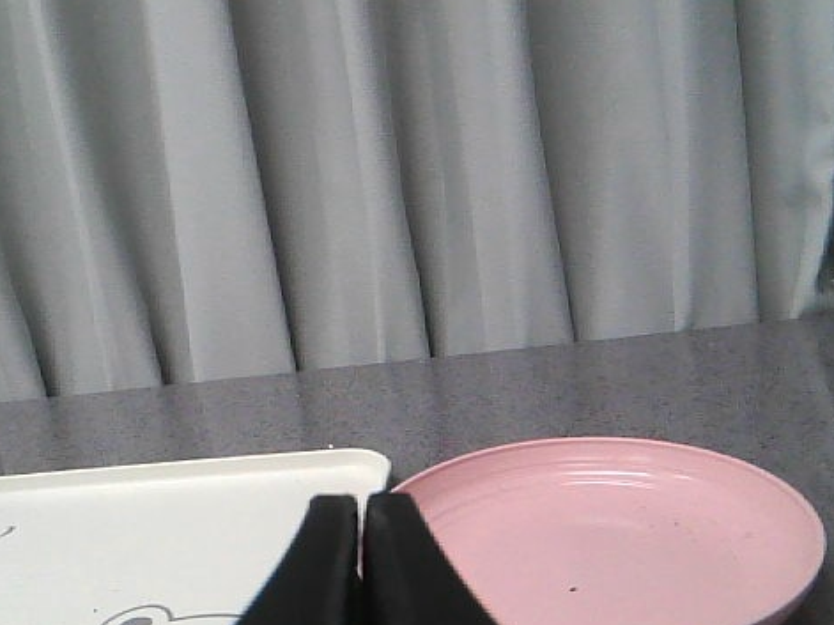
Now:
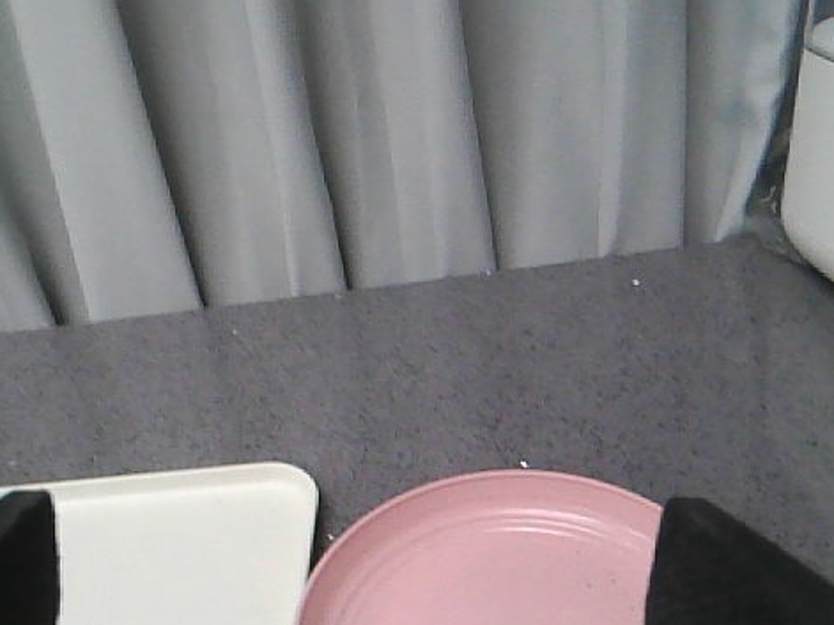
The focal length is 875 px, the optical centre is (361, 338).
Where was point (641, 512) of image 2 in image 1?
[705, 463]
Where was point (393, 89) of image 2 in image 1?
[477, 170]
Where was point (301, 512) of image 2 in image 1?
[373, 483]
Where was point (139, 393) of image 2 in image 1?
[232, 422]
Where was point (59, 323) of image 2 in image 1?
[167, 382]
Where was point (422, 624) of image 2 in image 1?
[483, 548]
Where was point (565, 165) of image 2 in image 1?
[637, 242]
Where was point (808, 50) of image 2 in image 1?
out of view
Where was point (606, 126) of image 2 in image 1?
[674, 203]
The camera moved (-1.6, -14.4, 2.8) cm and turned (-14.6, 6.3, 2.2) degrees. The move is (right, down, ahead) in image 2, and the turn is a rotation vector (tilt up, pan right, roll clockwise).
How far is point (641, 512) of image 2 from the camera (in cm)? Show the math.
Same point in image 1: (705, 463)
Lens distortion: small
Without the rotation = (705, 463) rotated by (14.6, -6.3, -2.2) degrees = (597, 227)
Disparity in y = 227 − 512 = -285 px
Pixels from centre = 227 − 338 = -111 px
Depth = (focal length × move down − pixels from centre × move ahead) ÷ disparity = (875 × (-14.4) − (-111) × 2.8) ÷ (-285) = (-12600 − (-310.8)) ÷ (-285) = -12289.2 ÷ (-285) = 43.1 cm
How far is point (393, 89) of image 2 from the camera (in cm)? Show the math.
Same point in image 1: (477, 170)
Lens distortion: small
Without the rotation = (477, 170) rotated by (14.6, -6.3, -2.2) degrees = (374, -79)
Disparity in y = -79 − 89 = -168 px
Pixels from centre = -79 − 338 = -417 px
Depth = (focal length × move down − pixels from centre × move ahead) ÷ disparity = (875 × (-14.4) − (-417) × 2.8) ÷ (-168) = (-12600 − (-1167.6)) ÷ (-168) = -11432.4 ÷ (-168) = 68.0 cm
